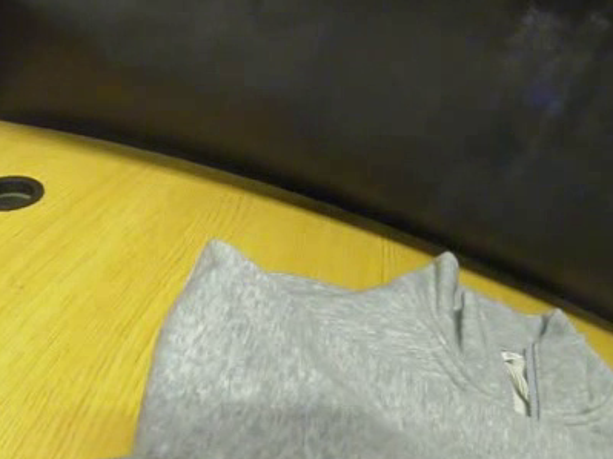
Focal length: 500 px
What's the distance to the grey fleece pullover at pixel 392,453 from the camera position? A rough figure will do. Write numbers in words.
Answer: one hundred ninety-three millimetres
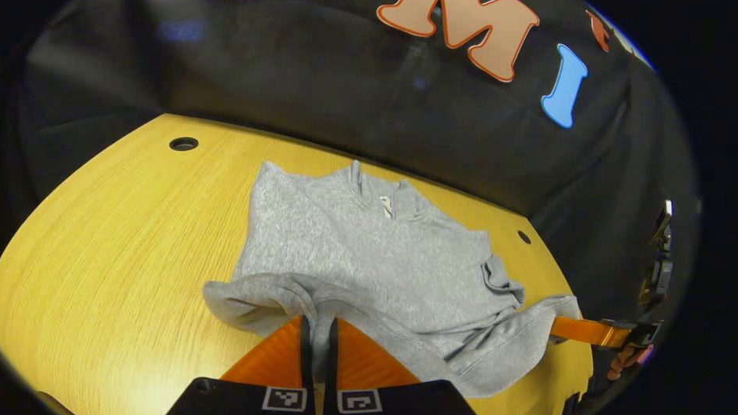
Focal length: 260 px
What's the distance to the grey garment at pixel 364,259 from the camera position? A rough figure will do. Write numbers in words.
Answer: two hundred seventy millimetres
